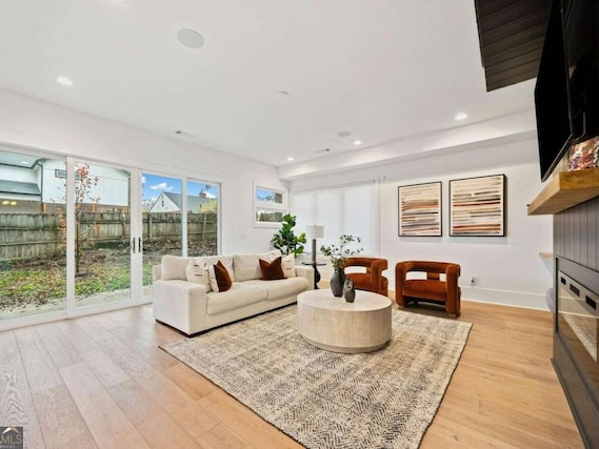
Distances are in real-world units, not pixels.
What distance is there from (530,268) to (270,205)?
5.10 m

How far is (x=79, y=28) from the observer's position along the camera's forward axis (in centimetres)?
226

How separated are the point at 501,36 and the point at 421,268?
311cm

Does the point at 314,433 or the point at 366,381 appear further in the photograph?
the point at 366,381

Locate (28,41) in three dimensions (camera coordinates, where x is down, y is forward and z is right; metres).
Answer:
(-1.63, 2.39, -2.42)

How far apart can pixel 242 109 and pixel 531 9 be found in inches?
119

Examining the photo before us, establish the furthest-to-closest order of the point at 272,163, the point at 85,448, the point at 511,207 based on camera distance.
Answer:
the point at 272,163, the point at 511,207, the point at 85,448

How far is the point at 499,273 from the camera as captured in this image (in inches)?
178

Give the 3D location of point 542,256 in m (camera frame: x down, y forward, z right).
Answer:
(0.43, 3.88, 3.33)

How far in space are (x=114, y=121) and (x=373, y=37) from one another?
389 cm

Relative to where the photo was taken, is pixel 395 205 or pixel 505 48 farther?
pixel 395 205

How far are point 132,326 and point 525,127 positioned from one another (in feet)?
19.1

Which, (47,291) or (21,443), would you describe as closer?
(21,443)

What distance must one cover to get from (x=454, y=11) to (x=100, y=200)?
15.8 feet

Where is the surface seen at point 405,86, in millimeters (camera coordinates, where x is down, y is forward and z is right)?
(-1586, 3204, 1215)

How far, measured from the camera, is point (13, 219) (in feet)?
11.1

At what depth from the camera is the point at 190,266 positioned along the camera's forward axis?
136 inches

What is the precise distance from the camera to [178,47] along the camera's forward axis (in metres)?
2.51

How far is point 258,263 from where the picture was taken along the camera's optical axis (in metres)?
4.36

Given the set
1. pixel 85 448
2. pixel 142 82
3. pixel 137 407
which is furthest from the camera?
pixel 142 82

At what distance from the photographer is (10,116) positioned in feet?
10.7

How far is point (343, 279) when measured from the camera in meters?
3.17

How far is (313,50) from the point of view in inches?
101
